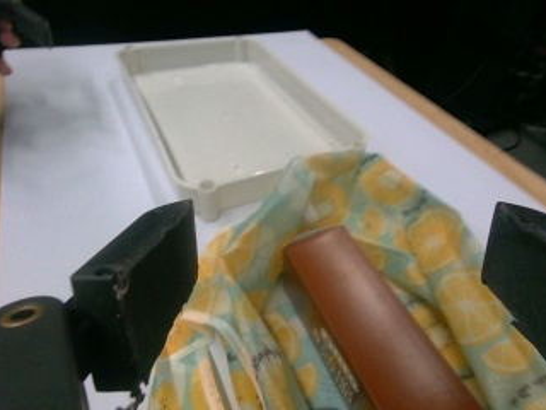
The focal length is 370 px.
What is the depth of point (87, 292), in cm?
6.1
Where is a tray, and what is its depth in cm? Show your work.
Location: (236, 117)
Edges: (156, 140), (295, 73)
Span in pixels = sqrt((295 - 156)^2 + (140 - 73)^2) = 154 px
Real span ≈ 20.1 cm
Depth = focal length * real span / span in pixels = 370 * 20.1 / 154 = 48.3 cm
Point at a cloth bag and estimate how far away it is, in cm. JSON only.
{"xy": [267, 373], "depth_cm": 16.9}
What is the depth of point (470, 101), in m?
1.503
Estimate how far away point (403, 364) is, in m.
0.199
